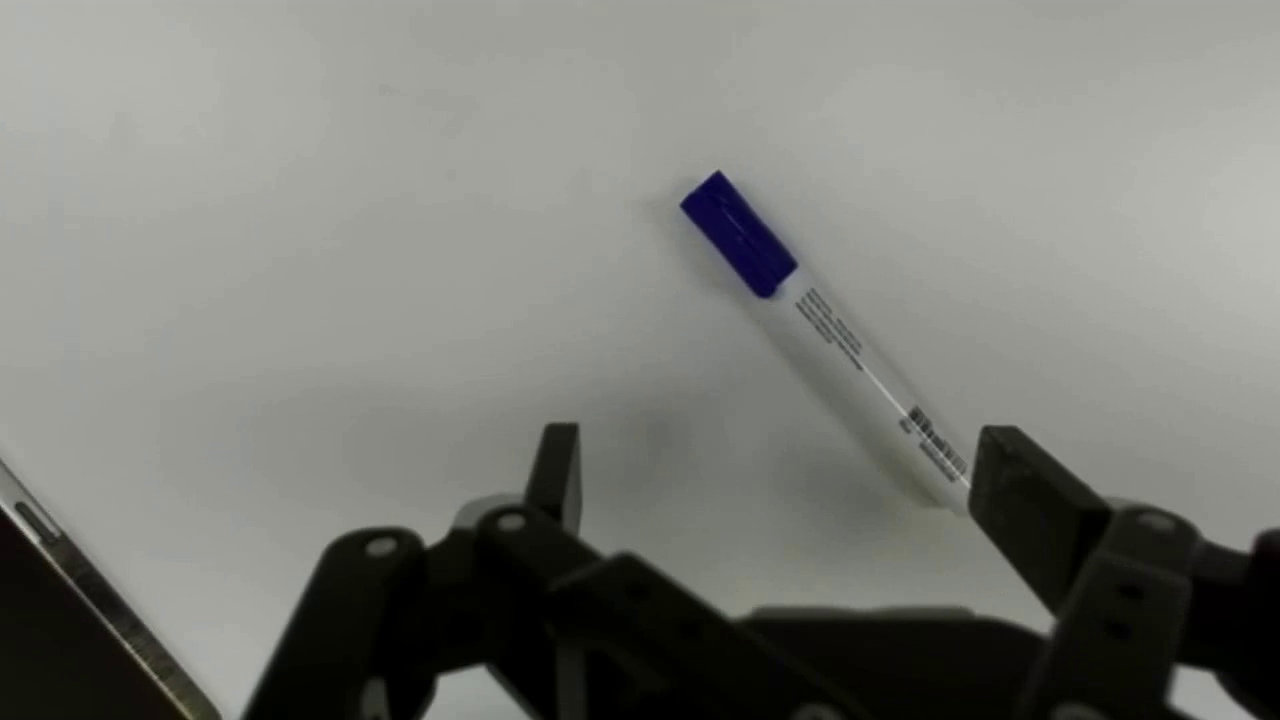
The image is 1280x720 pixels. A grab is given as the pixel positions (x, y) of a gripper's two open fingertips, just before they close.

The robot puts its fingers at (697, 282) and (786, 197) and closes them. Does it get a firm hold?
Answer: Yes

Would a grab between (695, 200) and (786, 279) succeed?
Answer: No

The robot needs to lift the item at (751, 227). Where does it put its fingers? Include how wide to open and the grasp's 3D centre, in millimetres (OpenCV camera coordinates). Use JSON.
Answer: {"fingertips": [[691, 278], [786, 192]], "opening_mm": 38, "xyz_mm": [29, -39, 224]}

